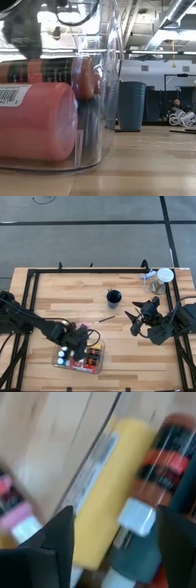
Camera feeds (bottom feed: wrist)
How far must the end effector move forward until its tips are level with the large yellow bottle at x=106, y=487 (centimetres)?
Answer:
5.8
